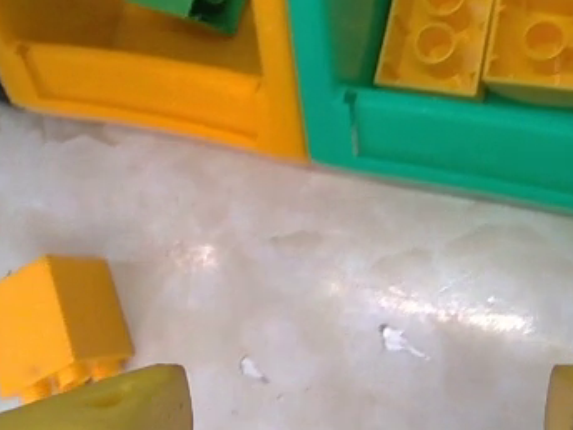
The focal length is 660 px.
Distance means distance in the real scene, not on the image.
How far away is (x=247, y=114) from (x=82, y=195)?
10.1cm

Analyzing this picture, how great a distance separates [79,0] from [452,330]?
0.598ft

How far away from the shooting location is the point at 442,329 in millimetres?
209

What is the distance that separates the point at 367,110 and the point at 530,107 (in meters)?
0.057

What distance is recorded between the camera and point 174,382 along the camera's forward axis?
9.1cm

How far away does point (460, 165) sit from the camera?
6.98 inches

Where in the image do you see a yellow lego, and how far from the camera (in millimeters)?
[54, 324], 230 millimeters

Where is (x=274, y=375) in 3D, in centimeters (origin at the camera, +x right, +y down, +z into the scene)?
(-0.4, 5.4, 23.0)

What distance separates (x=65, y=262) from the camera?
0.790 ft

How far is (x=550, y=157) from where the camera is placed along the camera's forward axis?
0.538 ft

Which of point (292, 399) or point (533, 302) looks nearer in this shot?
point (533, 302)

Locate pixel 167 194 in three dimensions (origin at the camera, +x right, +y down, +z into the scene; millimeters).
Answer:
(-45, -8, 258)

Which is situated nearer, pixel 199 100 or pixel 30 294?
pixel 199 100

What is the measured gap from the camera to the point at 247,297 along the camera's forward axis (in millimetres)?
238

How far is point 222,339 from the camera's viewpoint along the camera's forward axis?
0.787 ft

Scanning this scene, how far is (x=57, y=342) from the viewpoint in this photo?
22.8 cm

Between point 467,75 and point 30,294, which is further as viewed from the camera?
point 30,294

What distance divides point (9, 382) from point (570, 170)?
19.0 centimetres
